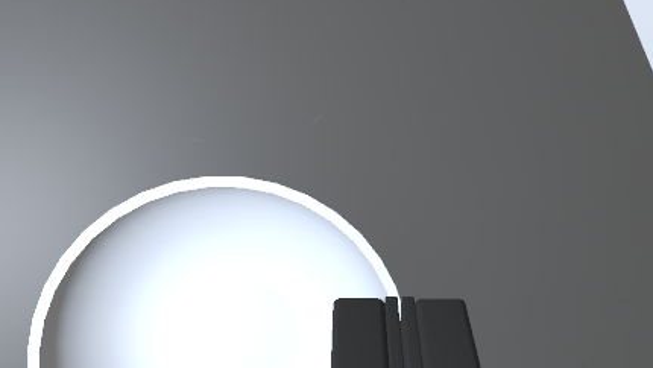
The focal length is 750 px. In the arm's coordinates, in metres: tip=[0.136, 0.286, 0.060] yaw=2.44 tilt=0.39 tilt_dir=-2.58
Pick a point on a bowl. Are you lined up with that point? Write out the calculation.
Bowl: pixel (195, 347)
Spot straight below the gripper: (347, 255)
Offset right in the picture ~ -0.047 m
Offset up in the picture ~ -0.032 m
Picture right, in the arm's axes = (cos(yaw), sin(yaw)) = (cos(2.44), sin(2.44)) = (-0.764, 0.645)
Picture up, in the arm's axes = (-sin(yaw), cos(yaw)) = (-0.645, -0.764)
Move = offset right * picture right + offset up * picture up = -0.047 * (-0.764, 0.645) + (-0.032) * (-0.645, -0.764) = (0.057, -0.006) m
Target = tip + move = (0.136, 0.286) + (0.057, -0.006) = (0.193, 0.280) m
Distance to move = sqrt(0.057**2 + (-0.006)**2) = 0.057 m
Lined up (within 0.02 m)? 0.057 >= 0.02, so no
